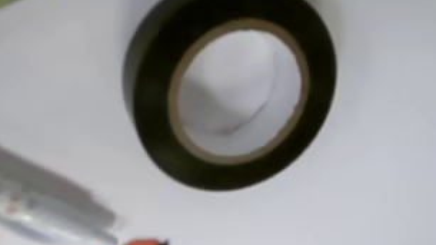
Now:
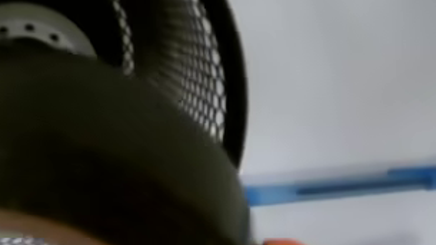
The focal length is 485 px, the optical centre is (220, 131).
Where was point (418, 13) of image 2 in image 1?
out of view
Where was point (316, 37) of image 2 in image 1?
out of view
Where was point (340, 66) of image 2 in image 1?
out of view
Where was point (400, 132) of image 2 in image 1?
out of view
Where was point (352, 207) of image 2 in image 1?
out of view
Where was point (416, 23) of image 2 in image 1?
out of view
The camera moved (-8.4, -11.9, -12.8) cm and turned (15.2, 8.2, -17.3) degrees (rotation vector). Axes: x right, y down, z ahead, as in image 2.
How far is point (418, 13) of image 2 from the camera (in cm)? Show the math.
In image 1: out of view, so can't triangulate
Estimated depth ≈ 23.1 cm
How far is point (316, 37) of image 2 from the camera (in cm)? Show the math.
In image 1: out of view, so can't triangulate
Estimated depth ≈ 21.4 cm
